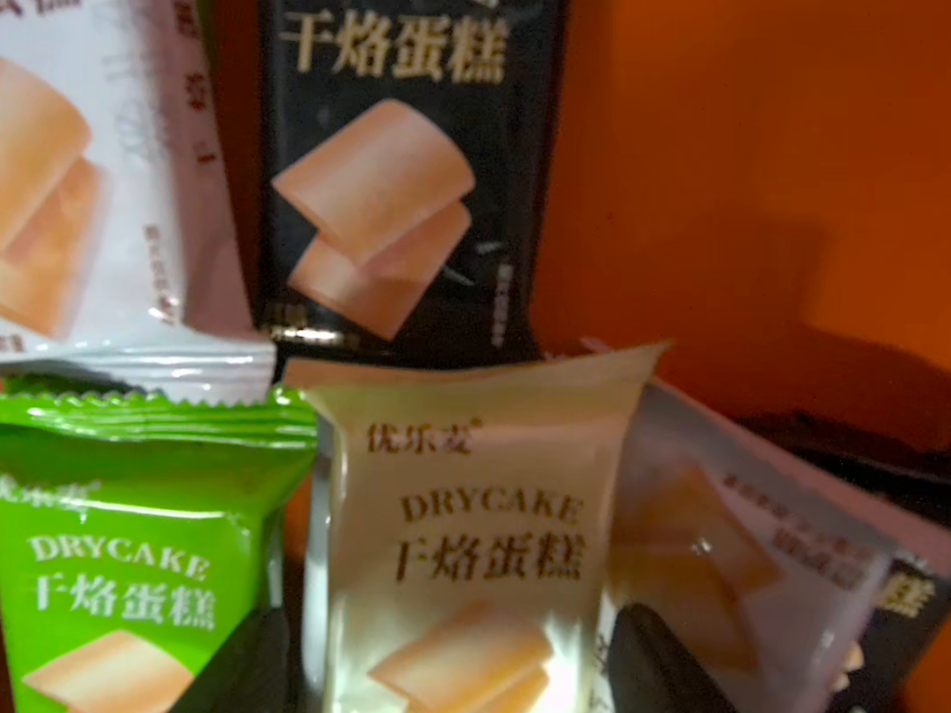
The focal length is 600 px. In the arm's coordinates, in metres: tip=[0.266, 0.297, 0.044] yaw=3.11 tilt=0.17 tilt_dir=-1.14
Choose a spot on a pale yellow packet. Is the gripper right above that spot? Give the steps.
Pale yellow packet: pixel (474, 521)
Going straight down, the gripper lands at: (445, 637)
Error right in the picture ≈ 0.004 m
Error up in the picture ≈ 0.019 m
Picture right, in the arm's axes = (cos(yaw), sin(yaw)) = (cos(3.11), sin(3.11)) = (-1.000, 0.032)
Picture up, in the arm's axes = (-sin(yaw), cos(yaw)) = (-0.032, -1.000)
Move = error right * picture right + error up * picture up = 0.004 * (-1.000, 0.032) + 0.019 * (-0.032, -1.000) = (-0.005, -0.019) m
Target = tip + move = (0.266, 0.297) + (-0.005, -0.019) = (0.261, 0.278) m
Distance to move = sqrt((-0.005)^2 + (-0.019)^2) = 0.01965 m
Lined up (within 0.02 m)? 0.01965 < 0.02, so yes
